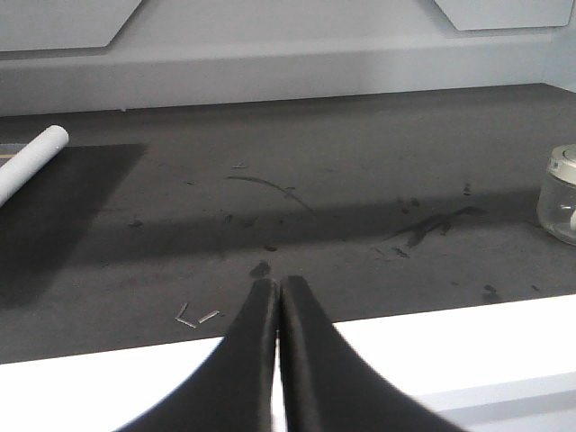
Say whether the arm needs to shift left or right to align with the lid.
right
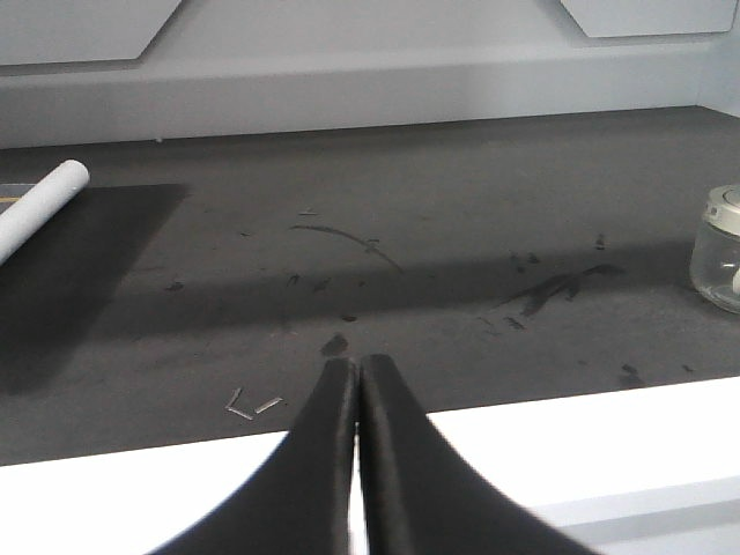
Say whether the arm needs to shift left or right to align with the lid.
right
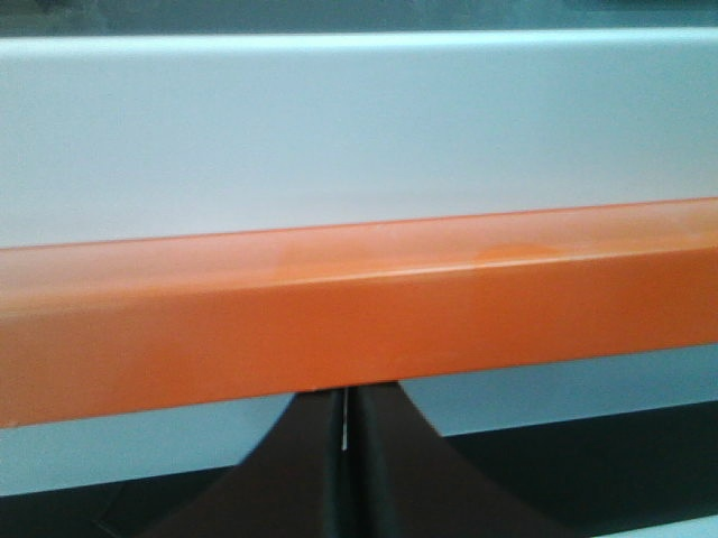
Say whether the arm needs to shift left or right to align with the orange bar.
left
